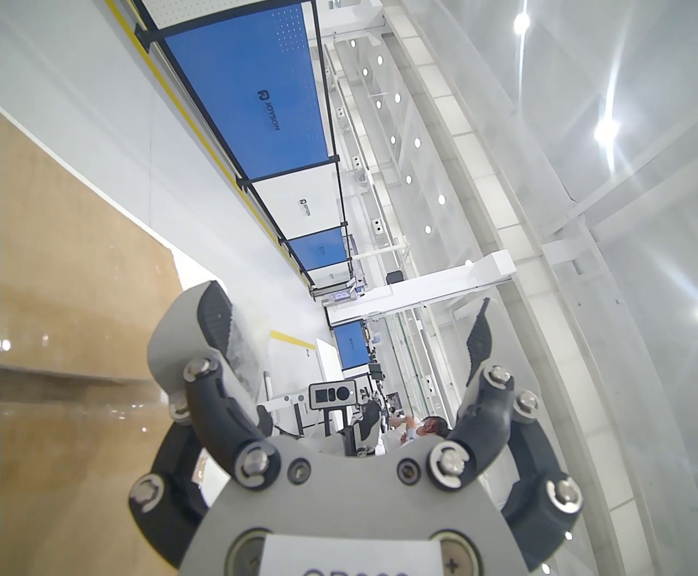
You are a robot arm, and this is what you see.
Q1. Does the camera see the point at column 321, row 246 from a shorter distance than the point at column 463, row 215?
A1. Yes

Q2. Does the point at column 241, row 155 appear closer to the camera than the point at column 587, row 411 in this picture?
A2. Yes

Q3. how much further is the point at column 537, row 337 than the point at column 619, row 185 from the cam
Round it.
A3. 1.5 m

